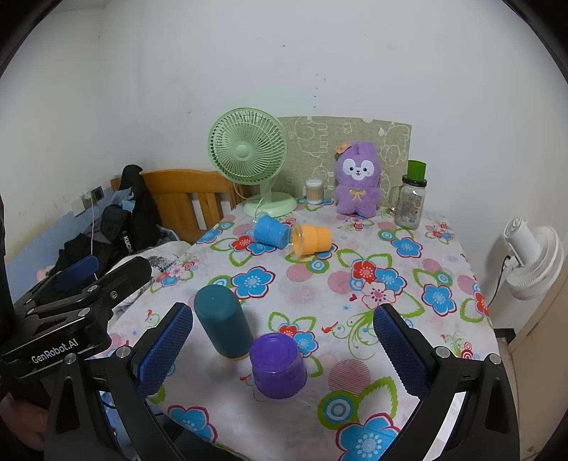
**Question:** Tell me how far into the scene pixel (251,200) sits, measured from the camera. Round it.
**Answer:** 72 centimetres

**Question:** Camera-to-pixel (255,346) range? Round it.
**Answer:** 21 centimetres

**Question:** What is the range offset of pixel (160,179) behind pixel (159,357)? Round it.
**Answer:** 81 centimetres

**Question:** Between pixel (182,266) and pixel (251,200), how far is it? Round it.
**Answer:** 34 centimetres

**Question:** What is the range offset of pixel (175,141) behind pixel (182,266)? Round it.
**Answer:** 31 centimetres

